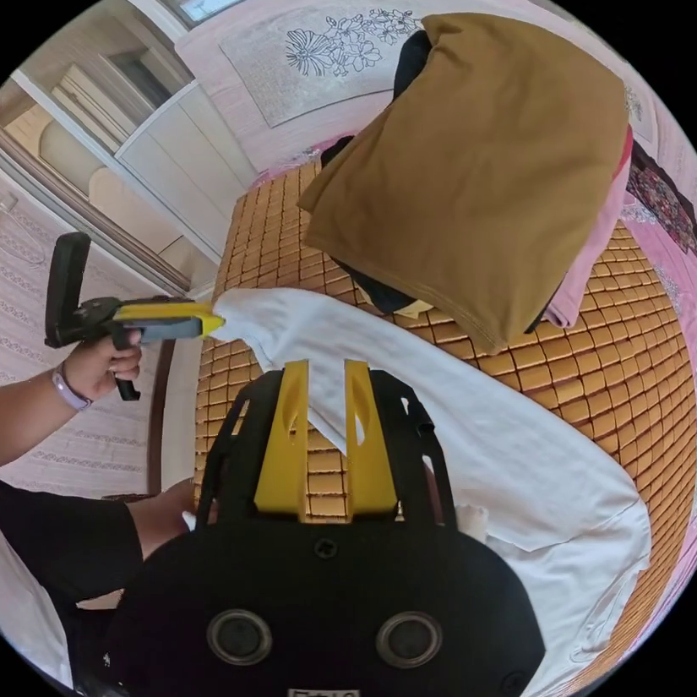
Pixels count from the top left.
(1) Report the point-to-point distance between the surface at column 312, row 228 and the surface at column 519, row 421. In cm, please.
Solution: 27.0 cm
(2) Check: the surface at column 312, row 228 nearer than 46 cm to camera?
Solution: yes
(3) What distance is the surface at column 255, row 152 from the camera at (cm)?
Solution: 51.5 cm
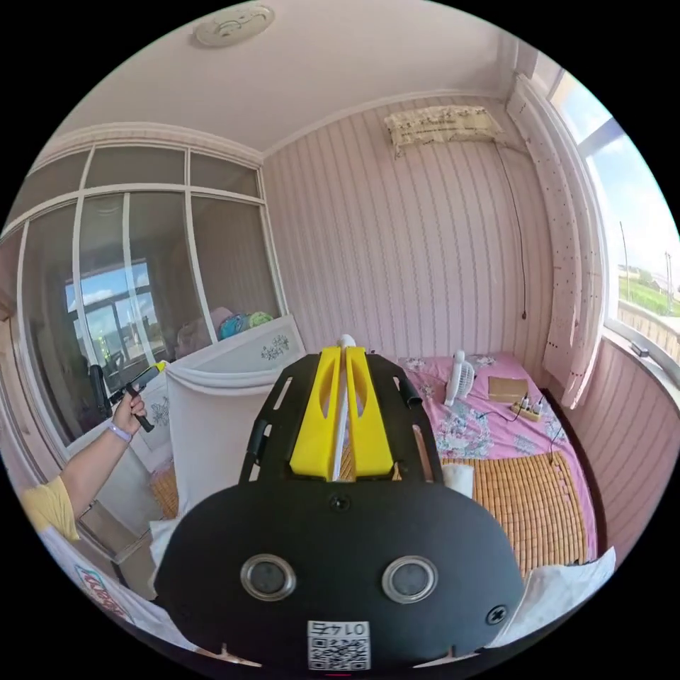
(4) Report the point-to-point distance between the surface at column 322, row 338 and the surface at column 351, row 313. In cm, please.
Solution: 46.2 cm
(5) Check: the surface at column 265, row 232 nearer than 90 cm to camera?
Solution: no
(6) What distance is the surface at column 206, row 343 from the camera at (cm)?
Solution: 144.3 cm
